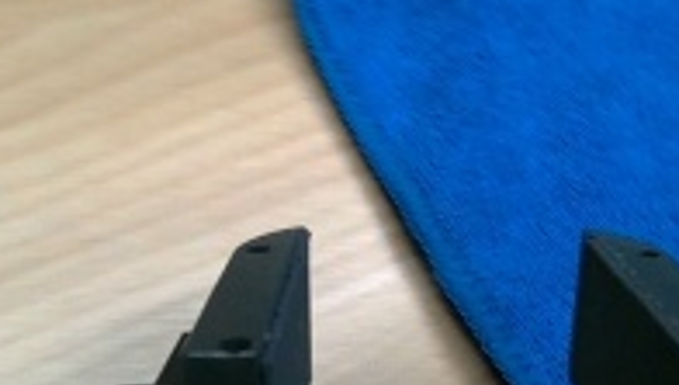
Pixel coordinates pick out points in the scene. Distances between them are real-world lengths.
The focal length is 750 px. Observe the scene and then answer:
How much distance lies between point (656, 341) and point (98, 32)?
13.1 cm

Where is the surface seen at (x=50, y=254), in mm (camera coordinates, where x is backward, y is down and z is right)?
(-134, 11, -51)

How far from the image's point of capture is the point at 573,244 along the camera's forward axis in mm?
160

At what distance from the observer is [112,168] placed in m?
0.15

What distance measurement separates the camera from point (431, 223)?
0.15 meters

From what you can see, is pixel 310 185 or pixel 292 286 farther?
pixel 310 185

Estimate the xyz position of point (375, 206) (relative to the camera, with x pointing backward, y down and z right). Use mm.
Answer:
(-156, 3, 8)

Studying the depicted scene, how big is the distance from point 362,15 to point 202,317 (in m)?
0.12

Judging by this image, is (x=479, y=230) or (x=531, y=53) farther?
(x=531, y=53)

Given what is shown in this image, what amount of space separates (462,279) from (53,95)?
89mm

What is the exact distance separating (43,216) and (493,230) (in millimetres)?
88

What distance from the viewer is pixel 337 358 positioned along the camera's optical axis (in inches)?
5.33

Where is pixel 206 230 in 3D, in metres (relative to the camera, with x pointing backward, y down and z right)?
(-0.144, 0.007, -0.025)

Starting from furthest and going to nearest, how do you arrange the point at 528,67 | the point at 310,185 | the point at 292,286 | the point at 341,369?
the point at 528,67 > the point at 310,185 > the point at 341,369 > the point at 292,286

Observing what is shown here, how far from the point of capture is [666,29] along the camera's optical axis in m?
0.20

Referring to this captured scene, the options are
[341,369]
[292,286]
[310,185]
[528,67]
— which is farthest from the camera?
[528,67]

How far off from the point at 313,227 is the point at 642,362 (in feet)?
0.26

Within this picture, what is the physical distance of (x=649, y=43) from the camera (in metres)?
0.20

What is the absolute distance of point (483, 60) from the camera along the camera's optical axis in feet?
0.59

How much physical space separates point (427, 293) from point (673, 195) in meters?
0.07

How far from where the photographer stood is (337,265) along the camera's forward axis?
0.15 m

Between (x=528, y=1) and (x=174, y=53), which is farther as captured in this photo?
(x=528, y=1)

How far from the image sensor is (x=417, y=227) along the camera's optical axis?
0.500 feet
